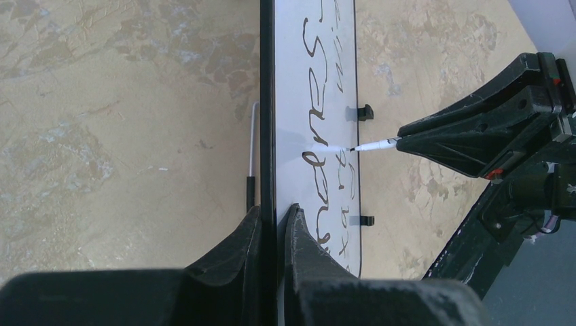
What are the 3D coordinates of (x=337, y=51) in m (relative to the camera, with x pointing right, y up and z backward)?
(0.043, 0.108, -0.275)

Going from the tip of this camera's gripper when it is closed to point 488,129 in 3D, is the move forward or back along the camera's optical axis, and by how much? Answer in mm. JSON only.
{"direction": "forward", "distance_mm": 80}

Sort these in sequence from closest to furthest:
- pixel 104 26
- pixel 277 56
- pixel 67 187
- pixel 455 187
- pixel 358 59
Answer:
pixel 277 56
pixel 67 187
pixel 104 26
pixel 358 59
pixel 455 187

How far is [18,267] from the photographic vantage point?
283 millimetres

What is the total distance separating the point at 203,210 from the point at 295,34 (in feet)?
0.818

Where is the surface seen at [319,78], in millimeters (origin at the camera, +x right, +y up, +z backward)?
(19, 61, -206)

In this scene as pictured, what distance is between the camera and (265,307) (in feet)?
0.353

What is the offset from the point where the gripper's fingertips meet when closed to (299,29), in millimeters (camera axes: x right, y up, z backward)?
(12, 102, -18)

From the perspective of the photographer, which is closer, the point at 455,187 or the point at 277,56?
the point at 277,56

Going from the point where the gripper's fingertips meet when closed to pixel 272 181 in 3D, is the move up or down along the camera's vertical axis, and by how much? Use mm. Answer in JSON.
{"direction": "up", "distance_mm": 18}

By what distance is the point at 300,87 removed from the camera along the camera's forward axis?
164mm

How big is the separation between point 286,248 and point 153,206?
0.922 feet

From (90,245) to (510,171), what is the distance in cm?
41.3

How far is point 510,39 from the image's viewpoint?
565 mm

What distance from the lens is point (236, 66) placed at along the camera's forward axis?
1.218 feet

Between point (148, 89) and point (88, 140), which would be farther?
point (148, 89)

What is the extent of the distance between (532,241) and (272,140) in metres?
0.633

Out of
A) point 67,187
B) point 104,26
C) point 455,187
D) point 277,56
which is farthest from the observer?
point 455,187

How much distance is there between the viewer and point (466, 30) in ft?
1.724

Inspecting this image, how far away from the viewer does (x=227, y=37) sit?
370 mm

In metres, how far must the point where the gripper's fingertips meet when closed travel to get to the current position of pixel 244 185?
0.223

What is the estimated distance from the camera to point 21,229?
0.936 feet

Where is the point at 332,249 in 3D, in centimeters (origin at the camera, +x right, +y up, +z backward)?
(3.1, -6.5, -22.5)

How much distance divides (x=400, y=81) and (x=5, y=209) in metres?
0.518

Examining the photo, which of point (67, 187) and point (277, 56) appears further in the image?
point (67, 187)

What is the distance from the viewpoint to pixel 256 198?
1.207 feet

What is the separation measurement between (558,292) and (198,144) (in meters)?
0.705
